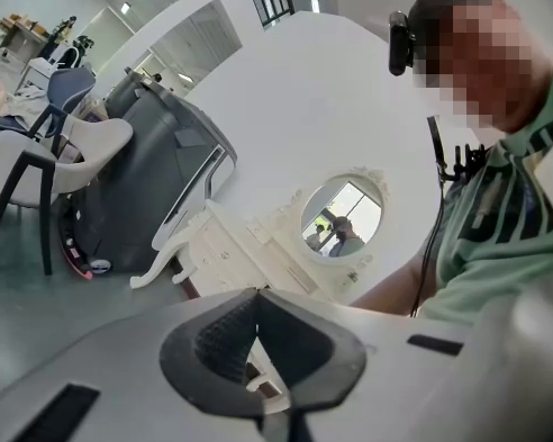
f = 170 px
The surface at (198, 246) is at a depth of 30.2 in.
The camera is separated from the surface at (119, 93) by 29.6 in.
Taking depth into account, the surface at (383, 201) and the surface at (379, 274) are 17.2 in apart.
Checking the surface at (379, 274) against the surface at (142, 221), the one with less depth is the surface at (142, 221).
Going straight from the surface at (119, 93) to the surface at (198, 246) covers 53.6 in.
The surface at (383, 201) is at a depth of 38.6 in.
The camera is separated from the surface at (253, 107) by 53.3 in.
